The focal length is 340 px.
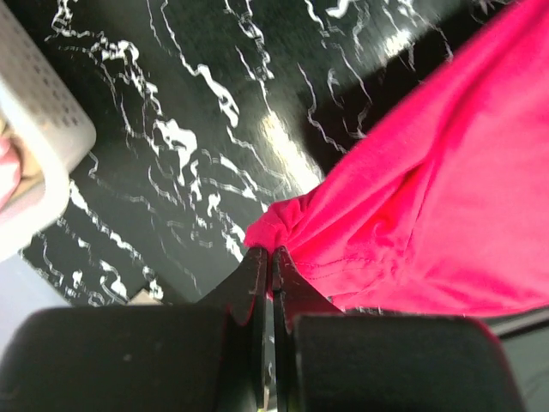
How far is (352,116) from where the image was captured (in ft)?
0.858

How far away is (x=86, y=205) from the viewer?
0.325 metres

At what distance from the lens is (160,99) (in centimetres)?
27.4

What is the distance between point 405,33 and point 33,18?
28.3 cm

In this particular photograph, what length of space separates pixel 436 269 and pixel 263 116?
0.178m

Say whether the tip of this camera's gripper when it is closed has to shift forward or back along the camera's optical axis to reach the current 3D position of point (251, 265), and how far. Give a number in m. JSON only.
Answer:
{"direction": "back", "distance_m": 0.039}

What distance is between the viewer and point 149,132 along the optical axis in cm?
28.6

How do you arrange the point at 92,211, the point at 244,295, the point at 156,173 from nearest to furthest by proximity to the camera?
the point at 244,295 → the point at 156,173 → the point at 92,211

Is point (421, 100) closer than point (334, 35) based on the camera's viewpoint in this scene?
Yes

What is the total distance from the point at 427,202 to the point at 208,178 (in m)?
0.179

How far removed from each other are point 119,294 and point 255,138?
236 mm

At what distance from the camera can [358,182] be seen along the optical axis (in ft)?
0.706

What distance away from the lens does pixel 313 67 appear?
0.250 m

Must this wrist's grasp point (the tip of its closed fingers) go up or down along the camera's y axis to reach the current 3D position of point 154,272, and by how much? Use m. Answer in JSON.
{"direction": "down", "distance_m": 0.047}

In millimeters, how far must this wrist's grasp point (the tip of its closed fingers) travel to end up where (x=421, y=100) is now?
146

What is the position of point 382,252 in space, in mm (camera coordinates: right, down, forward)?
(76, 31, 237)

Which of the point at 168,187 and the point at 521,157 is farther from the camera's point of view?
the point at 168,187

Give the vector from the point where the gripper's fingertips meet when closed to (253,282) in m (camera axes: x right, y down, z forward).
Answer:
(-0.004, 0.002, -0.054)

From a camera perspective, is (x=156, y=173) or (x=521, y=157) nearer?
(x=521, y=157)

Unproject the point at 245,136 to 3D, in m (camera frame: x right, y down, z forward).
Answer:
(-0.025, -0.061, 0.278)

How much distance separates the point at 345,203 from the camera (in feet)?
0.690

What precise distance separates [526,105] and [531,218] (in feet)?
0.263

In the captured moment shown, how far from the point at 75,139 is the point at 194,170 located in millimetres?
93

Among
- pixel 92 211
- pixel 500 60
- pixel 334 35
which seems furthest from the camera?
pixel 92 211

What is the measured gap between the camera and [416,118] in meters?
0.214

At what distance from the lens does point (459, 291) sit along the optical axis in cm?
25.7

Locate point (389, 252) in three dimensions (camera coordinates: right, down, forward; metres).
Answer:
(0.081, 0.031, 0.239)
